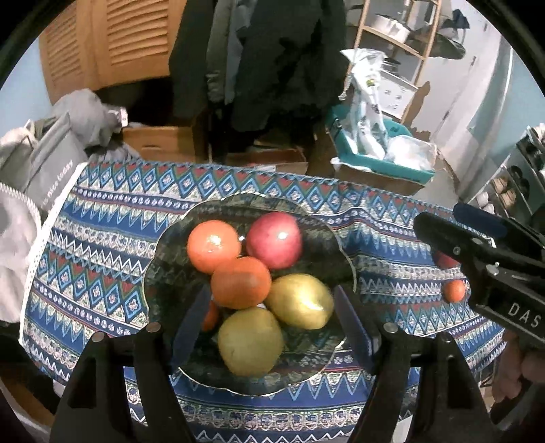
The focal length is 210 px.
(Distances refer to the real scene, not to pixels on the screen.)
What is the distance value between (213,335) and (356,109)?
60.5 cm

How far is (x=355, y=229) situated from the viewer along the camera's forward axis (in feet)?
0.93

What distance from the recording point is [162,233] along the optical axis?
0.761 feet

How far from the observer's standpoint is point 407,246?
32.4 centimetres

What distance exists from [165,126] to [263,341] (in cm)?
75.9

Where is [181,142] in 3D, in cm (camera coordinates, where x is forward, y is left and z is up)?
(67.6, 33.3, 32.2)

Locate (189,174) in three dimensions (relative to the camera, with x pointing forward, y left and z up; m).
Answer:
(0.322, 0.135, 0.092)

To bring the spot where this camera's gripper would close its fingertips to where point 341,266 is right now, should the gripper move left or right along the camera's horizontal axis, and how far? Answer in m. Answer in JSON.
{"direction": "right", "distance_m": 0.086}

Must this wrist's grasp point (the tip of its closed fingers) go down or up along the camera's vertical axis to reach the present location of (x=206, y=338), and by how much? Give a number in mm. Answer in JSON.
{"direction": "down", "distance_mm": 93}

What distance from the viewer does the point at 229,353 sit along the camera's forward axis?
167mm

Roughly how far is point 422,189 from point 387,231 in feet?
3.53

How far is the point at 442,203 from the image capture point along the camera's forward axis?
103.2cm

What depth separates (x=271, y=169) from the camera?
0.67 m

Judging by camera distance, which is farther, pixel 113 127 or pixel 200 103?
pixel 113 127

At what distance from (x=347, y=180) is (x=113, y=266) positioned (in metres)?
0.57

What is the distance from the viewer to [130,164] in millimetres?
313

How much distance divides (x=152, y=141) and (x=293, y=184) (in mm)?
654

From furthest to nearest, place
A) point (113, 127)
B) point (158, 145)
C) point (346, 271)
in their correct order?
point (158, 145) → point (113, 127) → point (346, 271)

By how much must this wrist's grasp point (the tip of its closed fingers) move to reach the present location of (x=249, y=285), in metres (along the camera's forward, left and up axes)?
(0.066, 0.021, -0.019)

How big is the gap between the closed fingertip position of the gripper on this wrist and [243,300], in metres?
0.08

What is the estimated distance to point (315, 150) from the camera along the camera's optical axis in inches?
25.98

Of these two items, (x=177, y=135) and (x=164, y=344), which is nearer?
(x=164, y=344)

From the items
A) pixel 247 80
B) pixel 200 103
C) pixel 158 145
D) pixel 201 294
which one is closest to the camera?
pixel 201 294

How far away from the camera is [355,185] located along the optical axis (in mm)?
337

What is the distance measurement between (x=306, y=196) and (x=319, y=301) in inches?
7.27

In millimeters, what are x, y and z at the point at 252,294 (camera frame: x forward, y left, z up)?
(199, 18, -63)
